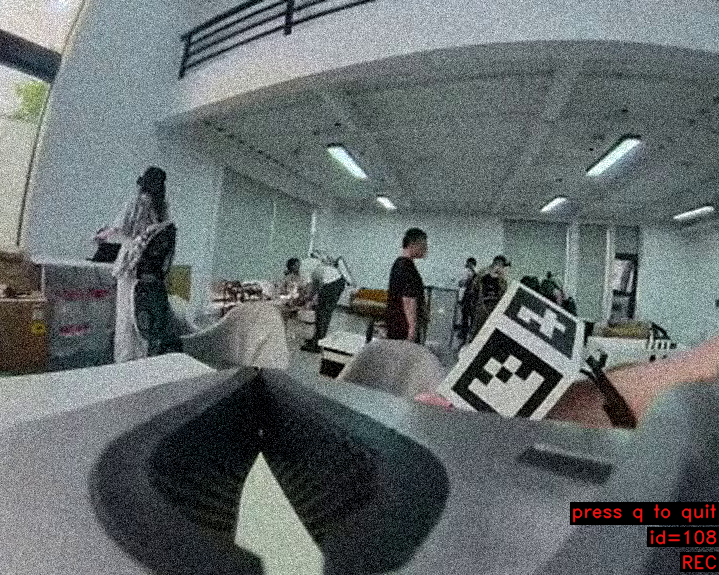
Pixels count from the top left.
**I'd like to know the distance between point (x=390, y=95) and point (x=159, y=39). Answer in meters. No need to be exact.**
2.8 metres

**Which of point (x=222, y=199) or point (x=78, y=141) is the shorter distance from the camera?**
point (x=78, y=141)

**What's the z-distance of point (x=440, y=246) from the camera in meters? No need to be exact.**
6.1 metres

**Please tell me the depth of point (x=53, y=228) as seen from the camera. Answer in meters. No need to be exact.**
1.6 metres

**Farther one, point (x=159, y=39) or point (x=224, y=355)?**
point (x=159, y=39)

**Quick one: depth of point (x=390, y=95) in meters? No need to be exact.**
2.5 metres

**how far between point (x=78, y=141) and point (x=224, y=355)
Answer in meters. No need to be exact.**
2.6 metres

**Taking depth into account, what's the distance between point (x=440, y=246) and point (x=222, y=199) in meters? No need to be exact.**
4.3 metres

